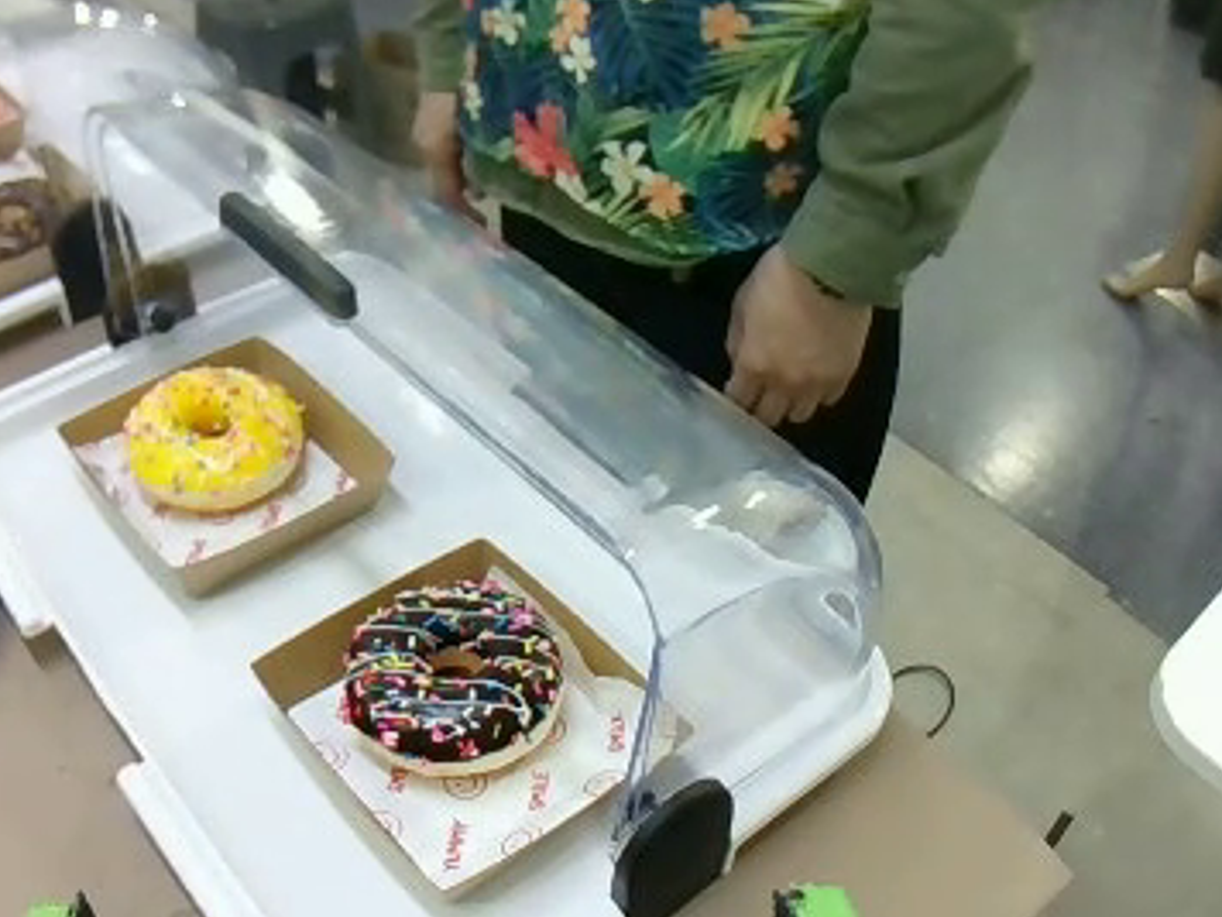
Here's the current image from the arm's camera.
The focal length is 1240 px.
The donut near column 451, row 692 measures 0.090m across.
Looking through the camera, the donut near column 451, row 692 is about 0.507m away.
